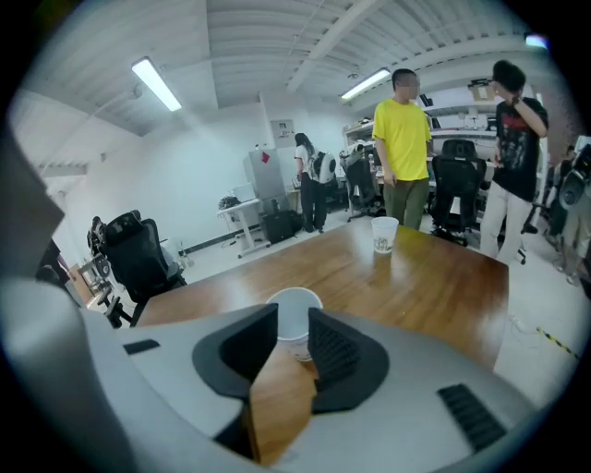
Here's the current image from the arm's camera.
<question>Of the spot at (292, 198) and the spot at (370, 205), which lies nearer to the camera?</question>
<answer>spot at (370, 205)</answer>
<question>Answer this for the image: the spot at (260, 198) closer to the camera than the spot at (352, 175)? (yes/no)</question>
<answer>no</answer>
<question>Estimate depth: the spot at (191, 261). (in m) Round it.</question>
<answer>2.1</answer>
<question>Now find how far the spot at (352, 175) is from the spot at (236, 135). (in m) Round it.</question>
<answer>2.3</answer>
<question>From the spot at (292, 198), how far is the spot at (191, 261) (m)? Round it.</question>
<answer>2.3</answer>
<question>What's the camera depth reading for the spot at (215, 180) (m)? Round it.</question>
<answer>2.4</answer>
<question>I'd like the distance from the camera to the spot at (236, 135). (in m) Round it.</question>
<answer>2.3</answer>
